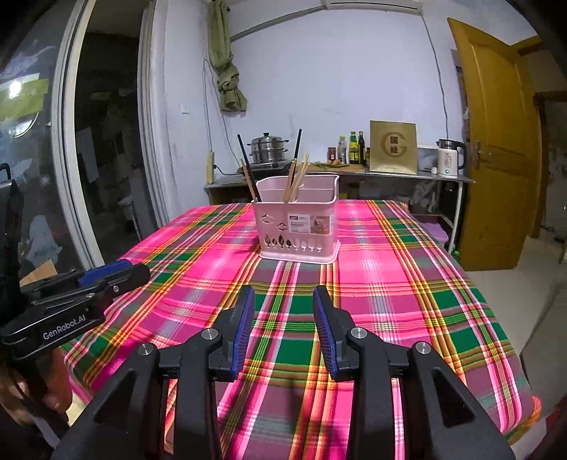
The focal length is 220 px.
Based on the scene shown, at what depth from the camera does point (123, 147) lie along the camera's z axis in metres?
2.191

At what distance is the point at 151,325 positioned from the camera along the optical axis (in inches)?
10.12

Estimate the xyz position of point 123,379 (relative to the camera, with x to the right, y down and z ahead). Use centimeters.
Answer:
(-5.3, 4.8, 4.7)

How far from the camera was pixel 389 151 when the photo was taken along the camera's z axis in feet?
3.544

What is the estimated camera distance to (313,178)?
16.19 inches

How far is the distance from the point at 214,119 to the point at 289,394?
68.79 inches

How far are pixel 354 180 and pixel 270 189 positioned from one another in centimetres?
125.9

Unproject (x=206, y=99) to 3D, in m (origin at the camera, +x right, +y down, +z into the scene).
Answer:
(-0.569, -1.035, 1.318)

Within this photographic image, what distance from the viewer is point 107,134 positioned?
1965mm

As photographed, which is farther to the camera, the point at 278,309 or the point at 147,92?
the point at 147,92

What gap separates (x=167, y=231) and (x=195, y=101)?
1155mm

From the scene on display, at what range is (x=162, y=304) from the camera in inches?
11.88

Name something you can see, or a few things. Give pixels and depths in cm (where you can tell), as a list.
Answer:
- counter (354, 173): 116.4 cm
- steel steamer pot (268, 147): 141.2 cm
- gold box (392, 147): 106.0 cm
- ochre door (496, 142)
- white kettle (448, 157): 95.1 cm

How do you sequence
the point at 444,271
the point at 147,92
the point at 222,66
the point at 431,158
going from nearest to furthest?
the point at 444,271 < the point at 147,92 < the point at 431,158 < the point at 222,66

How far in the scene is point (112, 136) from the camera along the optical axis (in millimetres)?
2047

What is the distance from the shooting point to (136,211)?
5.825 ft

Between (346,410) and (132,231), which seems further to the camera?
(132,231)

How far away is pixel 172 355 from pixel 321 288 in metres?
0.082
